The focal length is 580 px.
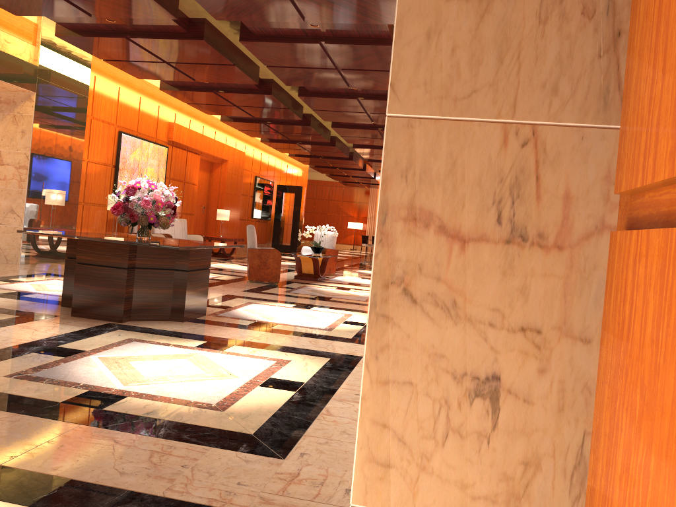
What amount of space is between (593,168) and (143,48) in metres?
8.36

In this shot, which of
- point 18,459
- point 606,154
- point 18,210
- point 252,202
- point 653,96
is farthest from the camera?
point 252,202

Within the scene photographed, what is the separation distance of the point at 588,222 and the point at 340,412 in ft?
8.71

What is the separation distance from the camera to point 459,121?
2.85ft

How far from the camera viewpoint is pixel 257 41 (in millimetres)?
7375

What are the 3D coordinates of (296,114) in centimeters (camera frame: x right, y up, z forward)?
(-86, 237, 1197)

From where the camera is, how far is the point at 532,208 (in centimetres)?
85

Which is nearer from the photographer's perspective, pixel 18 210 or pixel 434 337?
pixel 434 337

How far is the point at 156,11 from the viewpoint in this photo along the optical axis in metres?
6.60

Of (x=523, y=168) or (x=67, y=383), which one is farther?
(x=67, y=383)

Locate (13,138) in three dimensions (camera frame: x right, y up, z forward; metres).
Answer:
(-5.18, 1.47, 9.34)

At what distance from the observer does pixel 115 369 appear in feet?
12.2

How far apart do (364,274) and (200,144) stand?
5384 mm

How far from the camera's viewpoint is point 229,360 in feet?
13.9

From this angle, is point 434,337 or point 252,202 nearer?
point 434,337

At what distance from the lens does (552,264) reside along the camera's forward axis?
842mm

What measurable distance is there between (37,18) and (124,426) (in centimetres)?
868

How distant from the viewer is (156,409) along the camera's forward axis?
303 cm

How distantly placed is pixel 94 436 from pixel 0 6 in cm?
631

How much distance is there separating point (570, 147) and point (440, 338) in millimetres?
334

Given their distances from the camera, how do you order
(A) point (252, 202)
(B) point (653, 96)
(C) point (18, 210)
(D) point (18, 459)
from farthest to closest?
(A) point (252, 202) > (C) point (18, 210) > (D) point (18, 459) > (B) point (653, 96)

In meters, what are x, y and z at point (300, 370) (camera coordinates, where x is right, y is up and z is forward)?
(-0.26, -0.99, 4.13)

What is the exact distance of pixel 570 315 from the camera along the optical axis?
2.74 feet
